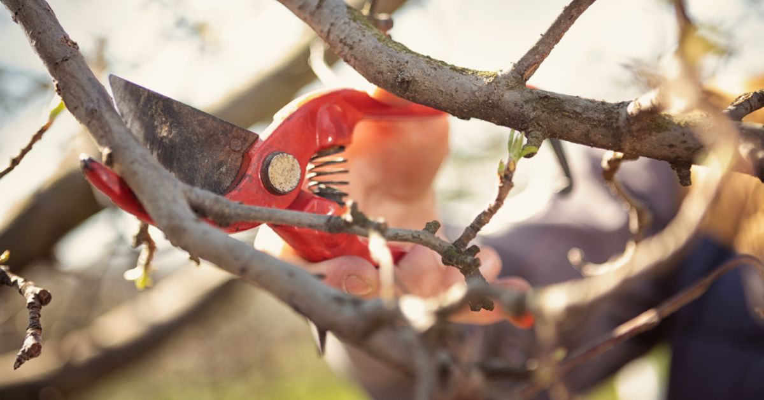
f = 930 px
the metal blade seen at (183, 136) z-depth: 36.7 centimetres.
the metal spring seen at (325, 171) distance from lens: 43.2 centimetres.
depth at the pruning shears seen at (253, 157): 38.1 centimetres.
point (339, 31) distance from viewpoint: 36.4 centimetres.
distance from camera to point (242, 255): 28.7 centimetres.
point (111, 123) camera depth: 32.1 centimetres.
Euclidean distance the metal blade seen at (183, 136) to the metal spring seen at (325, 171): 8.4 centimetres.
